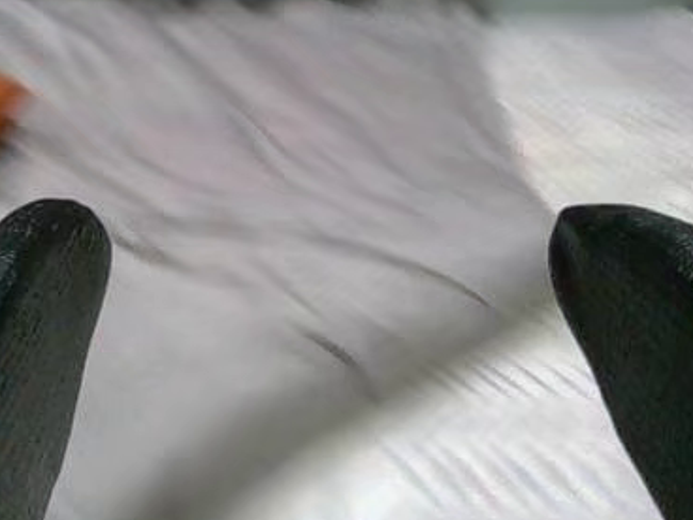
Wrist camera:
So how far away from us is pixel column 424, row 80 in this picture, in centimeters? 92.4cm
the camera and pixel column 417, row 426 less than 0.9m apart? yes
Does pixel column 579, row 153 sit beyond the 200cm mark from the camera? no
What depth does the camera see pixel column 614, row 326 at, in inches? 3.6in
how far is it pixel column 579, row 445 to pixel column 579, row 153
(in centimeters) 41.9cm
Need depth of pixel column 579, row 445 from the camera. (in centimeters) 49.4cm
